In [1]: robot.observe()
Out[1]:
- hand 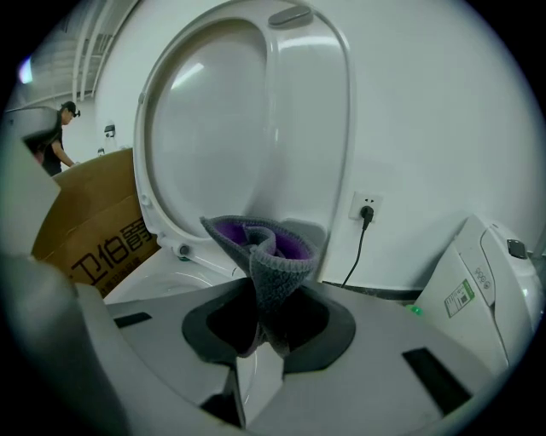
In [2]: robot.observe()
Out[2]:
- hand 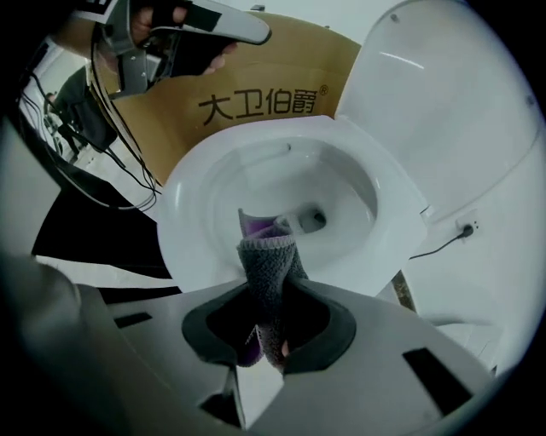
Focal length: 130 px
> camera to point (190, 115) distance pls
23.7 cm, roughly.
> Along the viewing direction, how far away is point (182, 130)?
Depth: 25.8 cm.
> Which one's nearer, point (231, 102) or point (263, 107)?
Point (231, 102) is closer.
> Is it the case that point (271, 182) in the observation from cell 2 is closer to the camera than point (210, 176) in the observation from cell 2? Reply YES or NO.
NO.
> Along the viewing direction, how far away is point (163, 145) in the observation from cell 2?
The depth is 26.2 cm.
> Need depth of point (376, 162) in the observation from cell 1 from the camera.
That's 25.1 cm.
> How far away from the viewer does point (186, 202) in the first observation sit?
The camera is 18.2 cm from point (186, 202) in the first observation.
